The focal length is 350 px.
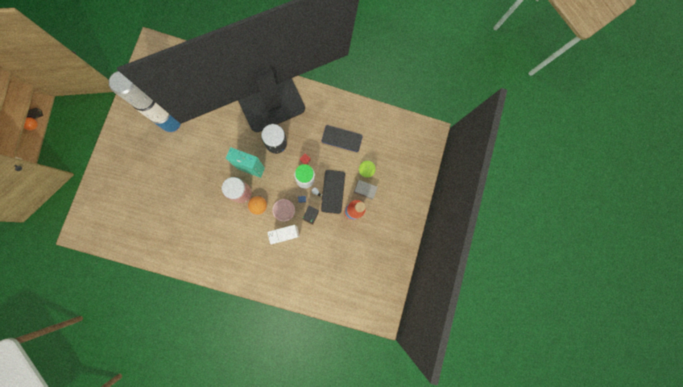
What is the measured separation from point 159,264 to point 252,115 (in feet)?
2.04

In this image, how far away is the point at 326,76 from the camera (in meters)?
2.19

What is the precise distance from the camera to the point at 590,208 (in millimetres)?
2234

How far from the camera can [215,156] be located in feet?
4.22

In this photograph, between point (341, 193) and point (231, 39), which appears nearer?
point (231, 39)

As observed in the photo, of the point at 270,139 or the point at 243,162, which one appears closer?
the point at 243,162

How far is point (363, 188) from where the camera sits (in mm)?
1277

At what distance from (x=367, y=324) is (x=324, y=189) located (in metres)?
0.51

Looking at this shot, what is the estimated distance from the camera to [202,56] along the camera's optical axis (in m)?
0.86

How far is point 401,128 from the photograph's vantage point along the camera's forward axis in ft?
4.45

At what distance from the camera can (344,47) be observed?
115.3cm

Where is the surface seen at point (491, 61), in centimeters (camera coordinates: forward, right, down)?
(229.7, 98.2, -86.1)

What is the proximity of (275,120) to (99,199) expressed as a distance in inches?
26.54

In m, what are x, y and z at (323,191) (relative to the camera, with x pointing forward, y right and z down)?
(1.294, -0.067, -0.007)

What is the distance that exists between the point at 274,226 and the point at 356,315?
1.425 ft

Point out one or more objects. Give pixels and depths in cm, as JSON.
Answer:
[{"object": "jar", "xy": [274, 139], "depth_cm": 119.3}, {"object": "phone", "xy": [333, 191], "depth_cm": 129.7}, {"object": "bowl", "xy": [283, 210], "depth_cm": 127.9}, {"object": "block", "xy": [365, 189], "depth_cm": 127.6}]

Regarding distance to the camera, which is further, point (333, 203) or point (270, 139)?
point (333, 203)

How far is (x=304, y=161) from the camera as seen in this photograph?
4.203 ft
